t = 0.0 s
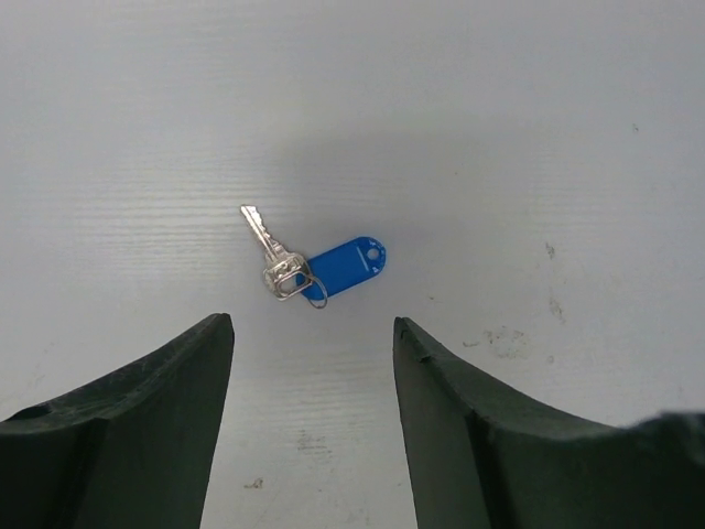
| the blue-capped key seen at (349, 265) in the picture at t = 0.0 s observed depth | 24.9 cm |
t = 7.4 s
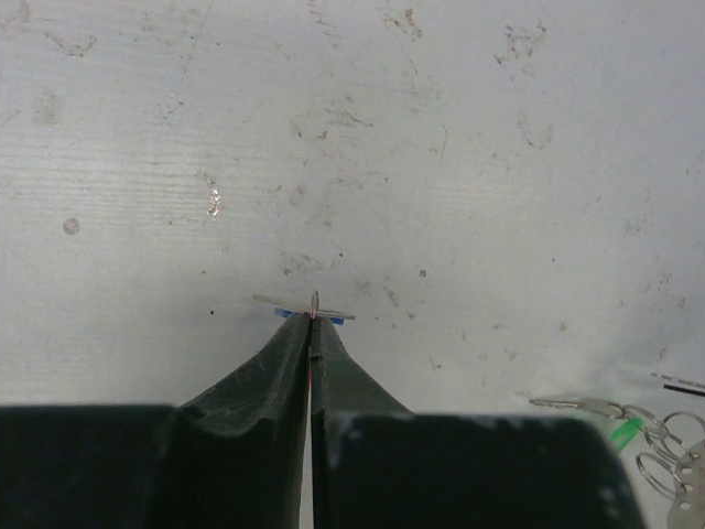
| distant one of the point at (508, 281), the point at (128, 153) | the point at (508, 281) |
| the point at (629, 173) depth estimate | 29.1 cm |
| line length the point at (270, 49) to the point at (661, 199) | 24.7 cm |
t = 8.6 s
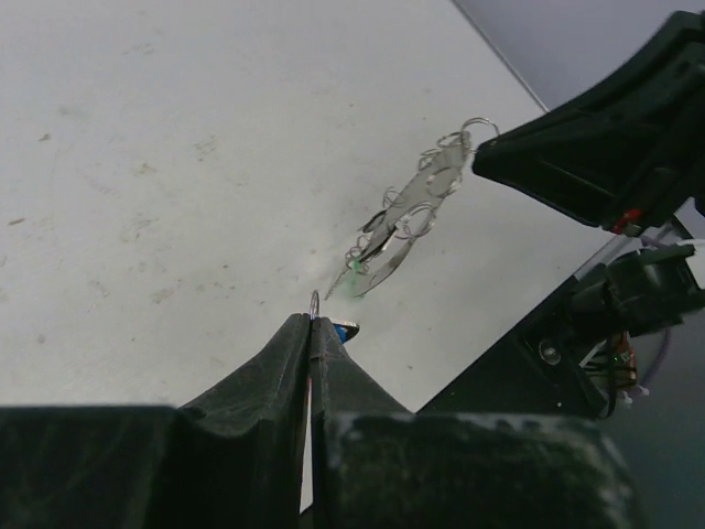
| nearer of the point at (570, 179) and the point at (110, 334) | the point at (570, 179) |
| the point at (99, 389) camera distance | 37.5 cm |
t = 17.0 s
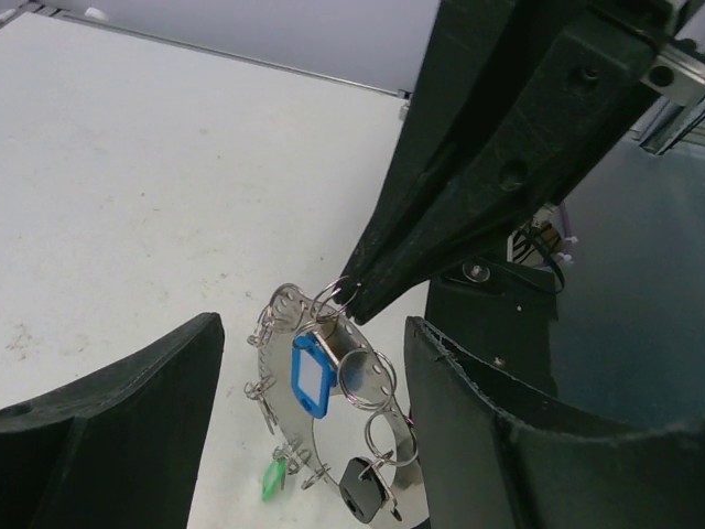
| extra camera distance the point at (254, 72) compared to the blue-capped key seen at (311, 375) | 52.3 cm |
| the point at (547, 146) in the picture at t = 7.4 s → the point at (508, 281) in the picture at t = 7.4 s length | 7.9 cm |
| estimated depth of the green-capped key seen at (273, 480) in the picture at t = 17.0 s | 36.8 cm |
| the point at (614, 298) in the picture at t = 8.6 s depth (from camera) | 51.4 cm |
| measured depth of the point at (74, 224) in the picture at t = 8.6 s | 41.8 cm |
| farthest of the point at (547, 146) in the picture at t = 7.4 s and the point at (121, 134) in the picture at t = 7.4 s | the point at (547, 146) in the picture at t = 7.4 s |
